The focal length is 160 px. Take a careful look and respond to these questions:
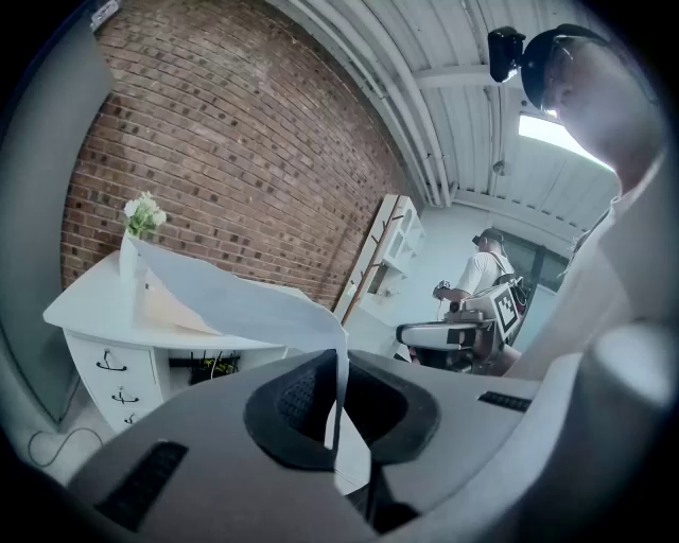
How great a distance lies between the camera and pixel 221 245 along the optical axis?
0.822 m

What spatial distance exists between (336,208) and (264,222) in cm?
61.5

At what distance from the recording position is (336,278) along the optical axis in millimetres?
1613

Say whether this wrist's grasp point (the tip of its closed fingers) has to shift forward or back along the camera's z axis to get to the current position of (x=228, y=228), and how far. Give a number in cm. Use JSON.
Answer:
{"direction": "forward", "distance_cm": 70.9}

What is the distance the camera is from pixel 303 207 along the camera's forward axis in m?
1.097

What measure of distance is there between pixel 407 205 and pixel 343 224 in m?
0.680

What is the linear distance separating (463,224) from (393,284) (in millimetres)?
1518

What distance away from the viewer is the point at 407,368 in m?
0.074

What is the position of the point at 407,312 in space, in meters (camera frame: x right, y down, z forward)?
(1.016, 0.582, 2.117)

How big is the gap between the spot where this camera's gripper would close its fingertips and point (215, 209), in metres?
0.997

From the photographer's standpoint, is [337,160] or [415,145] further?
[415,145]

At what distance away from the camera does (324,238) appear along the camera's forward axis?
1323mm

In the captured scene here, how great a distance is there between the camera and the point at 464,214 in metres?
2.038

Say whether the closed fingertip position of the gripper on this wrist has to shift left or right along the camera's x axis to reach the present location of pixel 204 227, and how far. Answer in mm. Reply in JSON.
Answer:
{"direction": "left", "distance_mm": 735}

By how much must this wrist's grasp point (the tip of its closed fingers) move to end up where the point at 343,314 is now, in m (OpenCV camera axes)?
(0.067, 0.398, 1.524)

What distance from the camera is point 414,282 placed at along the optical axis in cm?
217.5

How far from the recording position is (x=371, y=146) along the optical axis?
1278 mm

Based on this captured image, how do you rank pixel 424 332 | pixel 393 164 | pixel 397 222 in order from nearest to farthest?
pixel 424 332, pixel 397 222, pixel 393 164

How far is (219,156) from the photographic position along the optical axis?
2.068ft

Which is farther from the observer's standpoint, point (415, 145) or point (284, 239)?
point (415, 145)

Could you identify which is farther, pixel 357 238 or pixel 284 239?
pixel 357 238

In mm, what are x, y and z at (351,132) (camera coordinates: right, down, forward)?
(131, -1162, 1085)

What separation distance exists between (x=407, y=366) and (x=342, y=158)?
1431 mm

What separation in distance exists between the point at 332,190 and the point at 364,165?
44.7 centimetres

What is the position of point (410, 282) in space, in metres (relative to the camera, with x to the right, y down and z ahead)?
(1.075, 0.166, 2.201)

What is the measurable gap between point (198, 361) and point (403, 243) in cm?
212.7

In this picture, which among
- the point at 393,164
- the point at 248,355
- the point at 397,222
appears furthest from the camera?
the point at 393,164
